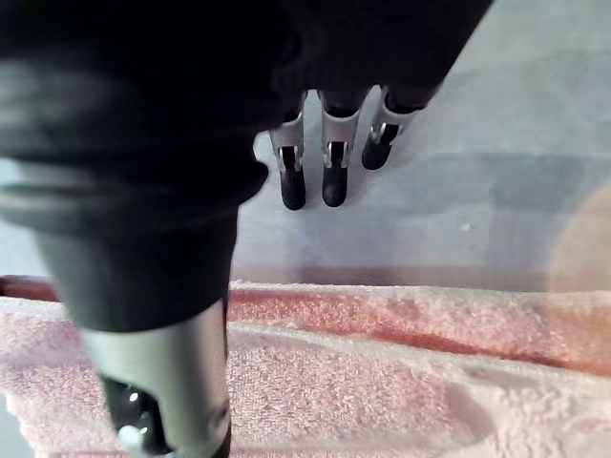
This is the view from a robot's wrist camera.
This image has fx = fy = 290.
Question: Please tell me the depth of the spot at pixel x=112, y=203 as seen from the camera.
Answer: About 4.9 cm.

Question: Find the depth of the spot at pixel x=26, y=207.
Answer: About 4.9 cm.

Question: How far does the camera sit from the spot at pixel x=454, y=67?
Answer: Around 18.7 cm.

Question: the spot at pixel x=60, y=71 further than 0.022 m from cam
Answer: Yes.

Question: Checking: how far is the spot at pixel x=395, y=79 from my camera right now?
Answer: 7.6 cm.

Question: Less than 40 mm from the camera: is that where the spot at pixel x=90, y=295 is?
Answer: No.

